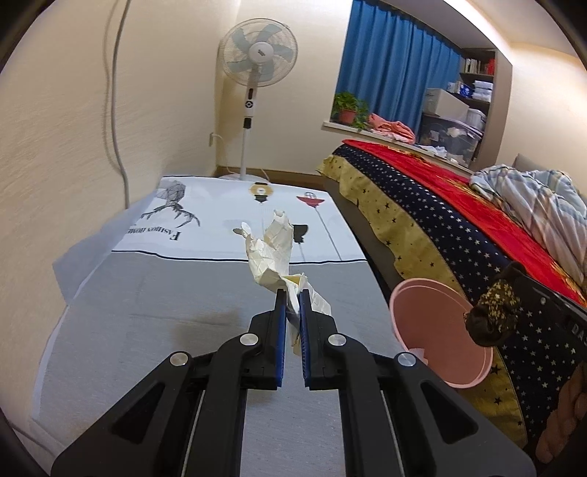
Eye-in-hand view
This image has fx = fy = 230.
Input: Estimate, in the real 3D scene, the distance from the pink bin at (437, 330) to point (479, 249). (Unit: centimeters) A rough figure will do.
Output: 20
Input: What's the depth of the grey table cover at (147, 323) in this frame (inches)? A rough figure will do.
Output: 9
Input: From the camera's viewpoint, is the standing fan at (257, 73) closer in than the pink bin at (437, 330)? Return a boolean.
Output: False
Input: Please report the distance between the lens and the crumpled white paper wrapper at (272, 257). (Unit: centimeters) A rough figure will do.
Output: 15
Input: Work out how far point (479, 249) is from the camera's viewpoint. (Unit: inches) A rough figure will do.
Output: 14
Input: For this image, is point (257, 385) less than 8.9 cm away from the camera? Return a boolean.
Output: True
